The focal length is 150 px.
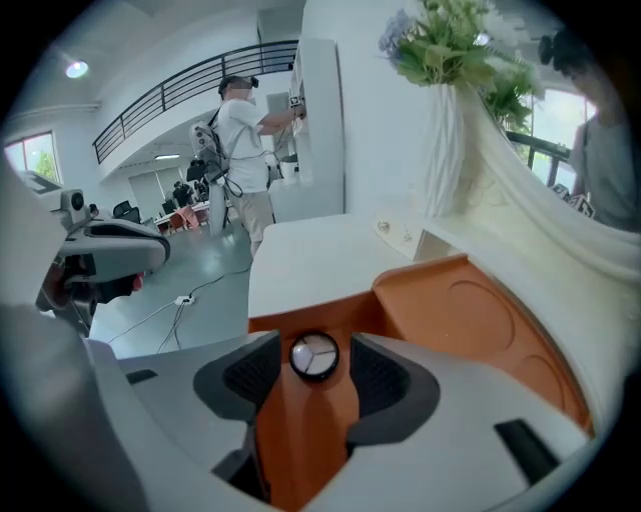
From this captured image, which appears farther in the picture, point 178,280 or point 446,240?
point 178,280

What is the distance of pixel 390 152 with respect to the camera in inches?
19.33

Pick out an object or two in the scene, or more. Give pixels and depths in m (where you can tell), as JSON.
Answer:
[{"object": "orange box", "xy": [301, 449]}, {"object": "round compact", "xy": [313, 358], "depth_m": 0.130}]

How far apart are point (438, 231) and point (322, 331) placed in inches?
8.38

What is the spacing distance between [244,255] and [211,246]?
0.803 m

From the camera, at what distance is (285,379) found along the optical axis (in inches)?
5.01

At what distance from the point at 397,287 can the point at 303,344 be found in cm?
10.8

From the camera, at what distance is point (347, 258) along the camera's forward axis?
29.8 cm

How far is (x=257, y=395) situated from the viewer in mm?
62

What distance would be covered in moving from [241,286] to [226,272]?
359 mm

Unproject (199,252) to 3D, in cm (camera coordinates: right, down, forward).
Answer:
(-180.1, -10.5, 198.1)

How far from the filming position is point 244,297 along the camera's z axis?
1256 mm

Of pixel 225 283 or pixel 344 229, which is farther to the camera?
pixel 225 283

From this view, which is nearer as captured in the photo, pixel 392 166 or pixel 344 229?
pixel 344 229

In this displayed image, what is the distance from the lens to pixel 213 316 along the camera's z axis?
3.592ft

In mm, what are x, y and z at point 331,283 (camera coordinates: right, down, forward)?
(23, 40, 248)

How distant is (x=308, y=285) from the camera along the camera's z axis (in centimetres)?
25.0

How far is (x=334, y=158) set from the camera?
985 millimetres
